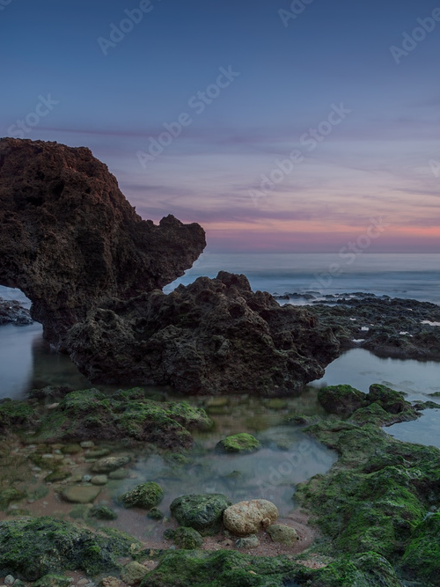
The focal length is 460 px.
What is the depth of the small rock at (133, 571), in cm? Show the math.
Edges: (142, 564), (126, 583)
Real size ≈ 21.7 cm
Size in the image = √((142 − 126)² + (583 − 564)²) = 25 px
Depth = focal length × real size / size in the image = 460 × 21.7 / 25 = 399.3 cm
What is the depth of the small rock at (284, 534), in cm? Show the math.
Edges: (266, 529), (298, 539)
Real size ≈ 34.2 cm
Size in the image = √((298 − 266)² + (539 − 529)²) = 34 px
Depth = focal length × real size / size in the image = 460 × 34.2 / 34 = 462.7 cm
